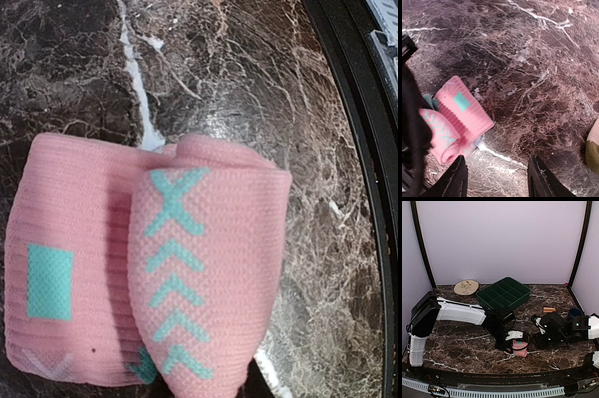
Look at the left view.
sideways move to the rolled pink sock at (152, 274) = left by 1.4 centimeters
